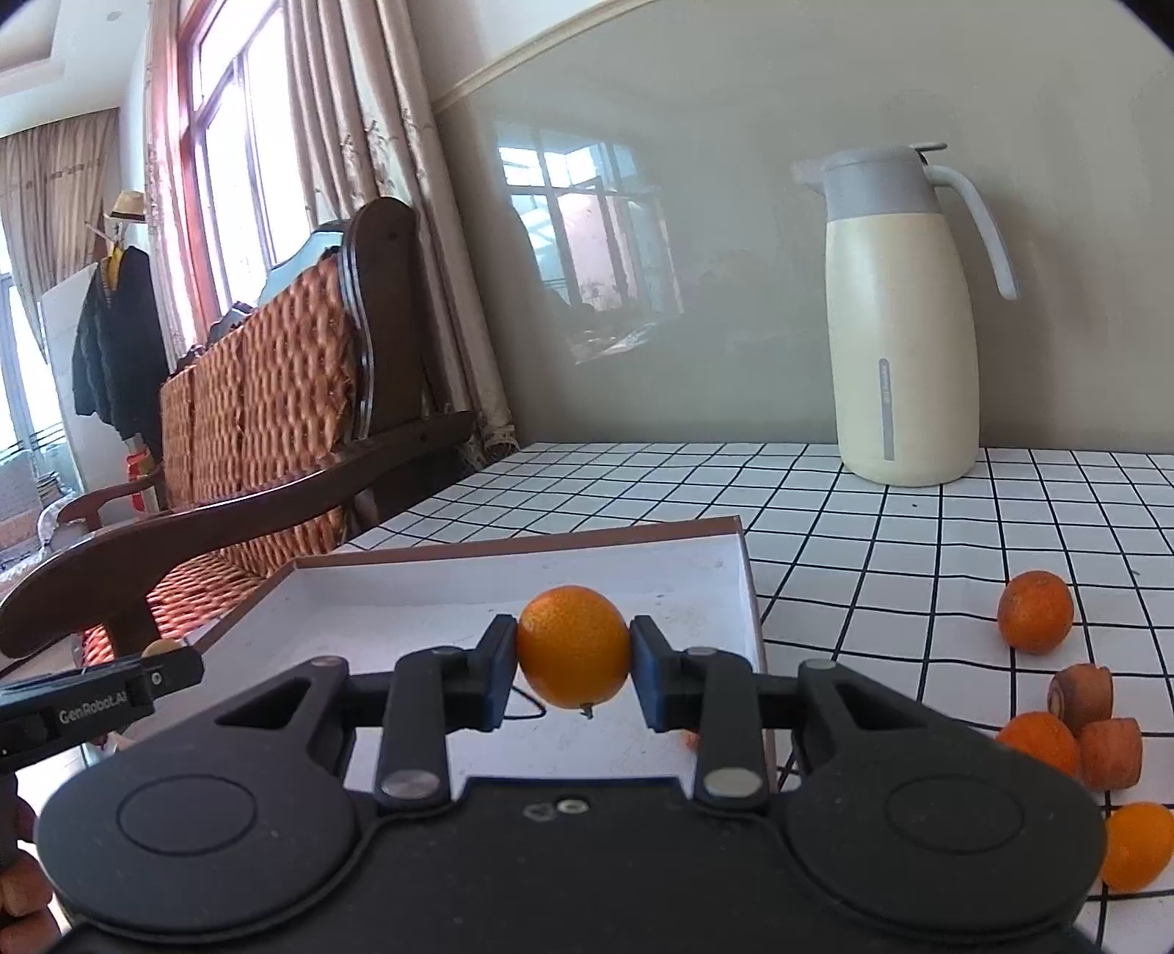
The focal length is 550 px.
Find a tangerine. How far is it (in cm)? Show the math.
Pixel: (572, 637)
Endpoints: (529, 681), (619, 612)
Apparent size = √((619 - 529)² + (681 - 612)²) = 113 px
True size ≈ 2.7 cm
Depth = focal length × true size / apparent size = 550 × 2.7 / 113 = 13.1 cm
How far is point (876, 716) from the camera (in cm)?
7.2
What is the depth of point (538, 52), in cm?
54.2
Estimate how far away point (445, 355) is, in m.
0.761
